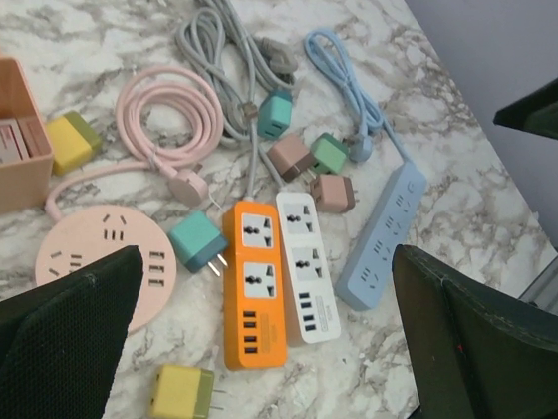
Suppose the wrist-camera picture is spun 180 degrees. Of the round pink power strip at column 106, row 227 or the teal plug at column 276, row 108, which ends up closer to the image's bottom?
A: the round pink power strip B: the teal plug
B
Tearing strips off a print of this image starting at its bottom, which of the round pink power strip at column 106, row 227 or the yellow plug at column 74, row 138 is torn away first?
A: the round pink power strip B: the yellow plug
A
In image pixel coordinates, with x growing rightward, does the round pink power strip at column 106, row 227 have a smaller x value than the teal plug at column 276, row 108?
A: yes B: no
A
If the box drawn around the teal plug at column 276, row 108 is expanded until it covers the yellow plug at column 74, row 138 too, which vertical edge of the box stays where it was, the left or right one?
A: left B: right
B
